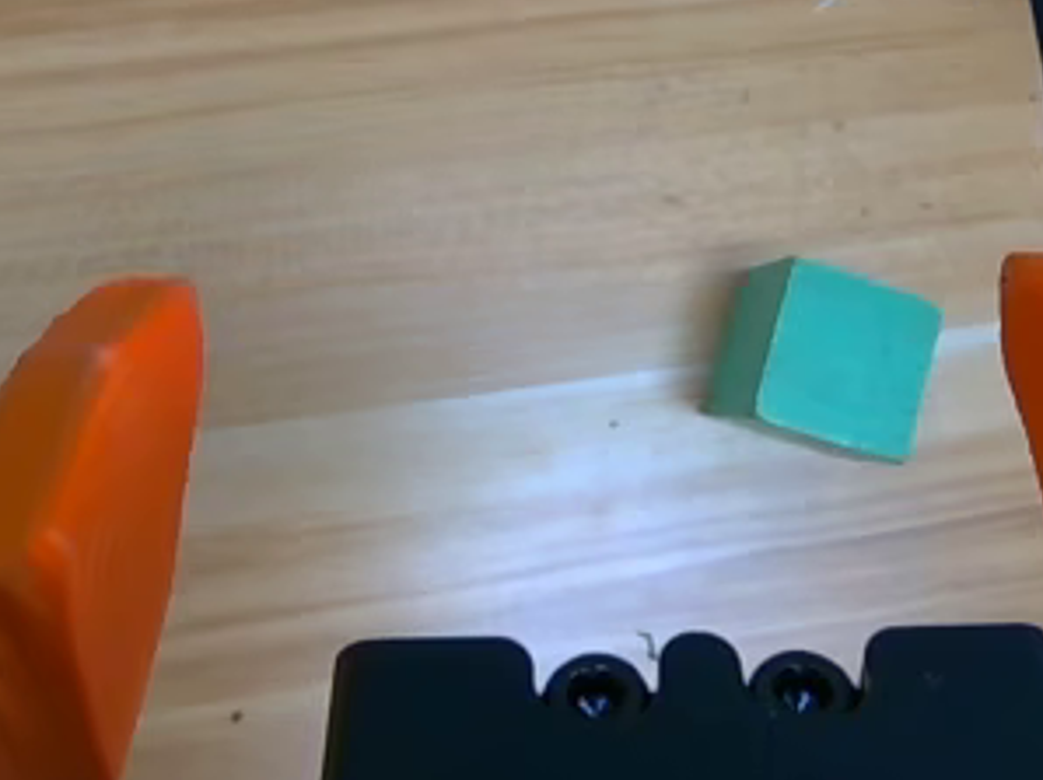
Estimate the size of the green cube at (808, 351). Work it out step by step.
Real size: about 5.5 cm
Opposite edges: (720, 326), (925, 384)
Size in the image = sqrt((925 - 720)^2 + (384 - 326)^2) = 213 px
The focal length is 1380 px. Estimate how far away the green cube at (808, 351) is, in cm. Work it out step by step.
Depth = focal length * real size / size in the image = 1380 * 5.5 / 213 = 35.6 cm
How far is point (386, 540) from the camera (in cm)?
34.5
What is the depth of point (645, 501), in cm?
35.6
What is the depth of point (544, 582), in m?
0.350
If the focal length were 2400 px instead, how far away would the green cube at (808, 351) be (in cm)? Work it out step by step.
Depth = focal length * real size / size in the image = 2400 * 5.5 / 213 = 62.0 cm
